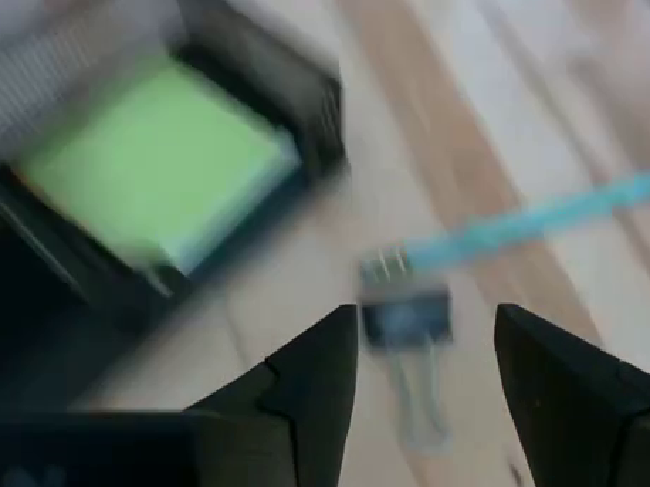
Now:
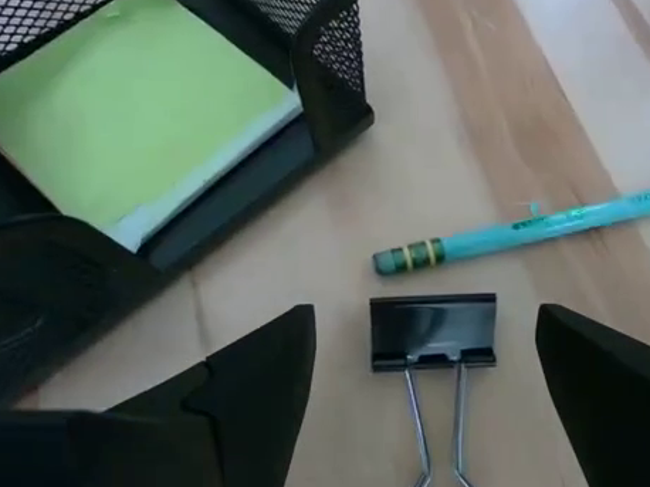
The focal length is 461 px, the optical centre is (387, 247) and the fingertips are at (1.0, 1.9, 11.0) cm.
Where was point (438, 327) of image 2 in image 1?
[412, 320]
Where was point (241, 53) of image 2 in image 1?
[237, 114]
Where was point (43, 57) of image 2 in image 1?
[72, 120]
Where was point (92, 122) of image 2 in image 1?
[122, 173]
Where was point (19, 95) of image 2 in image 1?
[56, 153]
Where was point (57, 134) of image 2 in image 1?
[93, 182]
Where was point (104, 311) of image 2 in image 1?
[158, 321]
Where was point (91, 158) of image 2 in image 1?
[125, 199]
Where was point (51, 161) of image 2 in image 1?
[89, 201]
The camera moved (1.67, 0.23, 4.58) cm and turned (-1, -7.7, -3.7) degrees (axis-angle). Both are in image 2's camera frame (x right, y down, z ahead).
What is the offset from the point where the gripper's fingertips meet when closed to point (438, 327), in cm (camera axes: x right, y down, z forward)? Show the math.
Match in image 1: (412, 320)
Lens distortion: small
Corrected for the turn = (412, 320) rotated by (1, 7.7, 3.7) degrees = (470, 316)
Shift in x = 470 - 438 = 32 px
Pixels from centre = 470 - 387 = 83 px
Depth = (focal length * move right - pixels from centre * move ahead) / shift = (461 * 1.67 - 83 * 4.58) / 32 = (769.87 - 380.14) / 32 = 389.73 / 32 = 12.2 cm
Right of the camera = (x - centre x) * depth / focal length = (438 - 387) * 12.2 / 461 = 1.3 cm
Down from the camera = (y - centre y) * depth / focal length = (327 - 247) * 12.2 / 461 = 2.1 cm
Offset = (right, down, depth) - fingertips = (1.3, 2.1, 12.2) - (1.0, 1.9, 11.0) = (0.3, 0.2, 1.2) cm
Would closing now pinch that exact spot? maybe
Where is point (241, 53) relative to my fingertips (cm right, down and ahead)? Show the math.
Match in image 1: (237, 114)
Lens distortion: small
Corrected for the turn = (237, 114) rotated by (1, 7.7, 3.7) degrees = (311, 102)
Shift in x = 311 - 241 = 70 px
Pixels from centre = 311 - 387 = -76 px
Depth = (focal length * move right - pixels from centre * move ahead) / shift = (461 * 1.67 - (-76) * 4.58) / 70 = (769.87 - (-348.08)) / 70 = 1117.95 / 70 = 16.0 cm
Right of the camera = (x - centre x) * depth / focal length = (241 - 387) * 16.0 / 461 = -5.1 cm
Down from the camera = (y - centre y) * depth / focal length = (53 - 247) * 16.0 / 461 = -6.7 cm
Offset = (right, down, depth) - fingertips = (-5.1, -6.7, 16.0) - (1.0, 1.9, 11.0) = (-6.1, -8.6, 5.0) cm
Would closing now pinch that exact spot? no
